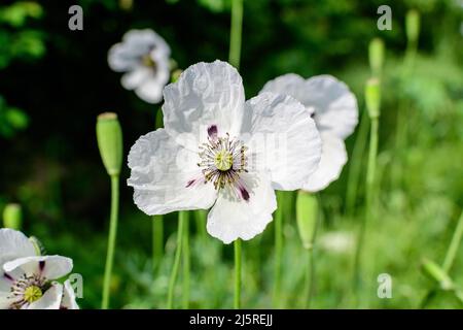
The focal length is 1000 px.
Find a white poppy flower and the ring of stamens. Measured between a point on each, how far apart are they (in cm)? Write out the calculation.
White poppy flower: at (222, 152), depth: about 36.4 cm
Ring of stamens: at (222, 161), depth: about 36.2 cm
Gap in the image plane: about 0.3 cm
Depth gap = 36.4 - 36.2 = 0.2 cm
Total distance = sqrt(gap in the image plane^2 + depth gap^2) = sqrt(0.3^2 + 0.2^2) = 0.4 cm
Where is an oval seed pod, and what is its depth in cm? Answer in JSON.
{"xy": [110, 142], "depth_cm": 39.2}
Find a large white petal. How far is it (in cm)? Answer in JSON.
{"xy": [281, 139], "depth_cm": 36.1}
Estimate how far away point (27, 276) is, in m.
0.370
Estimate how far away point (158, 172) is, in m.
0.362
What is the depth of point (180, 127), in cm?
36.6
